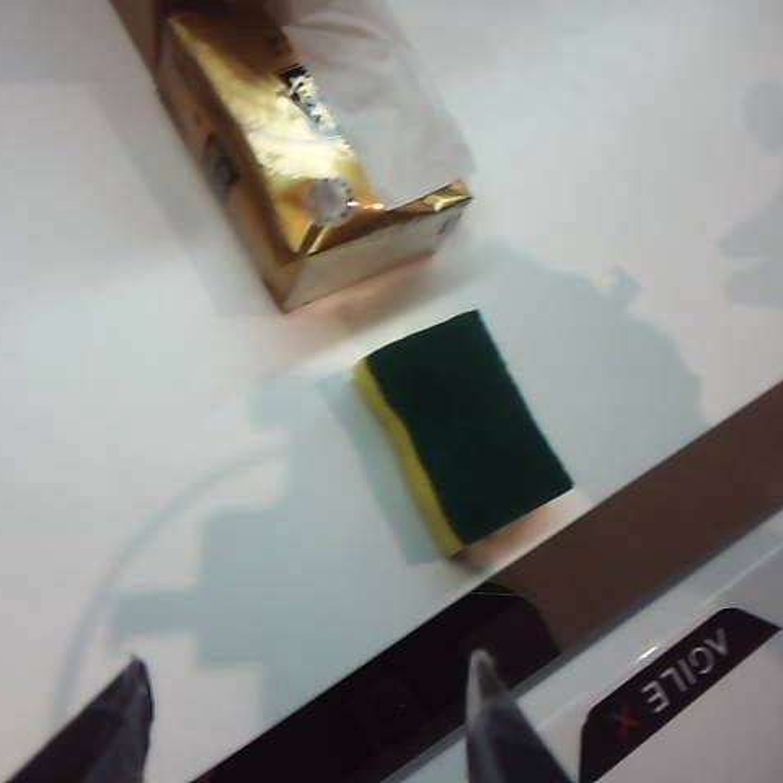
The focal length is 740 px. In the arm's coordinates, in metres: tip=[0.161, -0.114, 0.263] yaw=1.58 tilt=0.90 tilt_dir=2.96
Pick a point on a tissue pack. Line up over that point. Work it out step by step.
Tissue pack: pixel (274, 150)
Going straight down, the gripper lands at: (222, 680)
Gap right in the picture ≈ -0.001 m
Gap up in the picture ≈ 0.222 m
Picture right, in the arm's axes = (cos(yaw), sin(yaw)) = (cos(1.58), sin(1.58)) = (-0.009, 1.000)
Picture up, in the arm's axes = (-sin(yaw), cos(yaw)) = (-1.000, -0.009)
Move = gap right * picture right + gap up * picture up = -0.001 * (-0.009, 1.000) + 0.222 * (-1.000, -0.009) = (-0.222, -0.003) m
New position = tip + move = (0.161, -0.114) + (-0.222, -0.003) = (-0.061, -0.117) m
Distance to move = sqrt((-0.222)^2 + (-0.003)^2) = 0.222 m
Lined up to begin with (within 0.02 m)? 0.222 >= 0.02, so no
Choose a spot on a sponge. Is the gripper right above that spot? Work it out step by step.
Sponge: pixel (482, 465)
Going straight down, the gripper lands at: (222, 680)
Gap right in the picture ≈ 0.111 m
Gap up in the picture ≈ 0.098 m
Picture right, in the arm's axes = (cos(yaw), sin(yaw)) = (cos(1.58), sin(1.58)) = (-0.009, 1.000)
Picture up, in the arm's axes = (-sin(yaw), cos(yaw)) = (-1.000, -0.009)
Move = gap right * picture right + gap up * picture up = 0.111 * (-0.009, 1.000) + 0.098 * (-1.000, -0.009) = (-0.099, 0.110) m
New position = tip + move = (0.161, -0.114) + (-0.099, 0.110) = (0.062, -0.004) m
Distance to move = sqrt((-0.099)^2 + 0.110^2) = 0.148 m
Lined up (within 0.02 m)? 0.148 >= 0.02, so no
